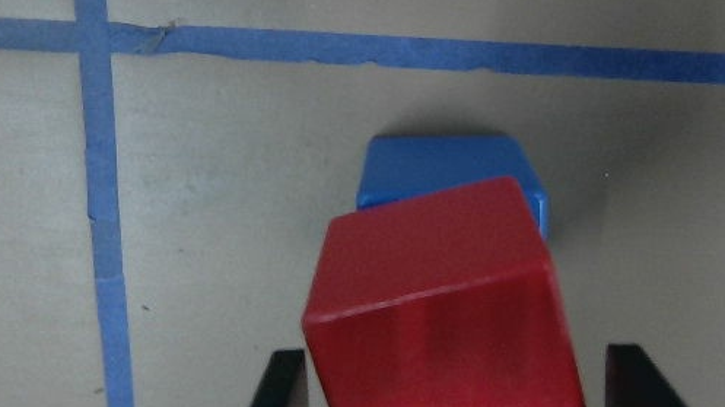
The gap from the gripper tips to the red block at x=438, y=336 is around 4 cm.
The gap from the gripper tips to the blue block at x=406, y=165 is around 6 cm.
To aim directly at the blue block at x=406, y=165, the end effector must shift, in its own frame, up.
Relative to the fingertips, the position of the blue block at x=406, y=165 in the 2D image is higher.
